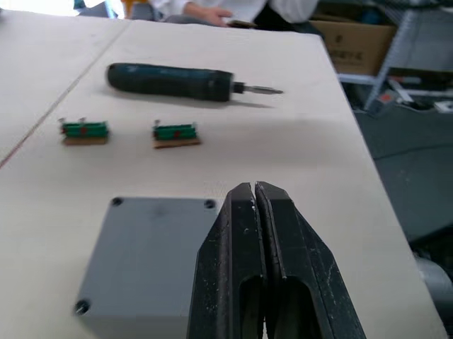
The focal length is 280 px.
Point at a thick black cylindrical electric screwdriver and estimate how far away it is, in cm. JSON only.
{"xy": [209, 85], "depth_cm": 35.6}
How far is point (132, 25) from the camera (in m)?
0.565
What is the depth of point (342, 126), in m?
0.356
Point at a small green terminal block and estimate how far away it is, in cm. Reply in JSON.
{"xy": [82, 132], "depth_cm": 29.7}
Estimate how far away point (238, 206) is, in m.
0.074
